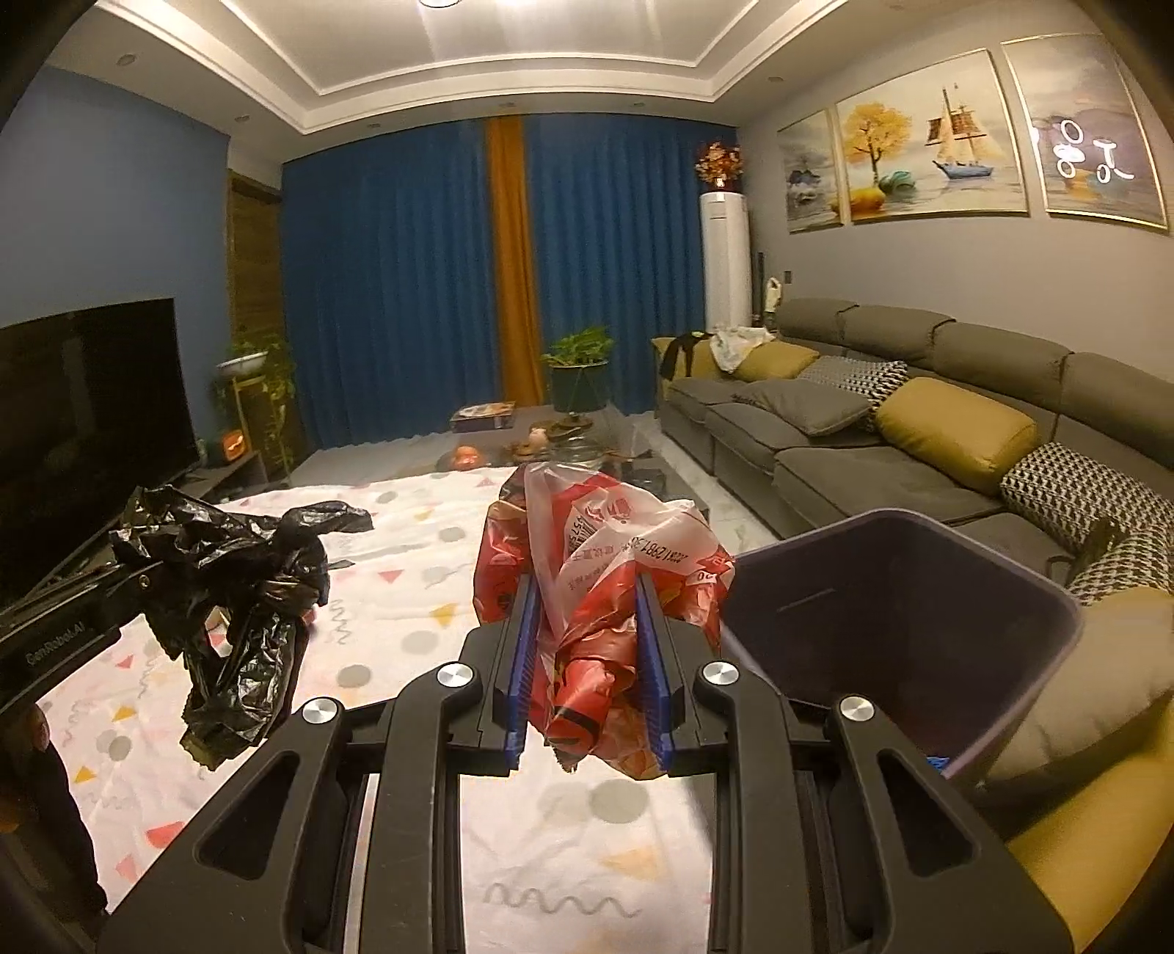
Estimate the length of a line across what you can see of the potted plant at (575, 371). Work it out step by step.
True size ≈ 18.7 cm
Edge pixels: (549, 378), (607, 365)
Size in pixels = √((607 - 549)² + (378 - 365)²) = 59 px
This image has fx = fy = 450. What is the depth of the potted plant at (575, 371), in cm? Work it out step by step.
Depth = focal length · true size / size in pixels = 450 · 18.7 / 59 = 142.6 cm
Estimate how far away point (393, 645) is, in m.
0.32
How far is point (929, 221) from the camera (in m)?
1.34
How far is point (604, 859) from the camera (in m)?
0.16
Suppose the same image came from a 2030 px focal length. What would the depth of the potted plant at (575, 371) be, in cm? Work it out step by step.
Depth = focal length · true size / size in pixels = 2030 · 18.7 / 59 = 643.4 cm
